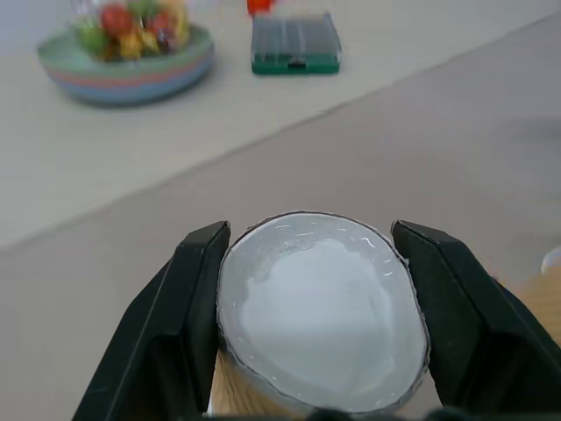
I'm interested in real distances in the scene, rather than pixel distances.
Compute the norm of the vector from the point at (114,37) to the point at (372,313). Reply in plain English.
I'd say 40.7 centimeters.
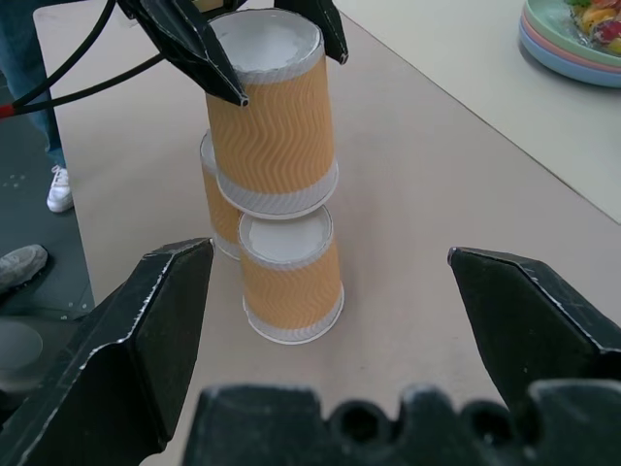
Compute the norm of the vector from the point at (587,36) to the point at (299,365). Reply in plain English.
I'd say 47.8 centimeters.
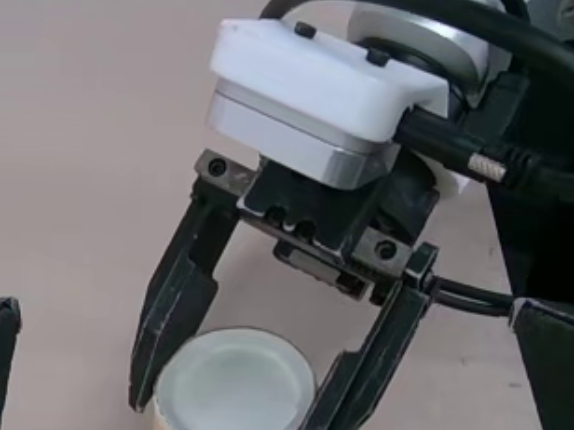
Compute the norm of the vector from the point at (261,75) to the point at (332,43). Reply in plain English.
I'd say 2.6 centimeters.
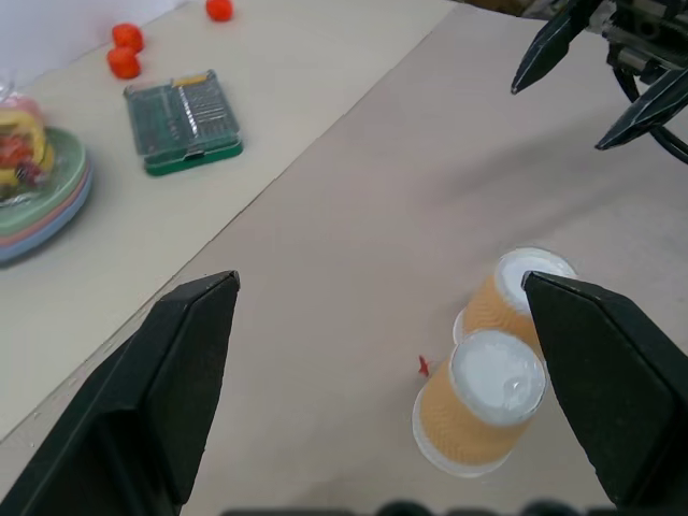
Compute the norm of the vector from the point at (122,129) to the point at (604,435). Reply in plain English.
I'd say 57.1 centimeters.
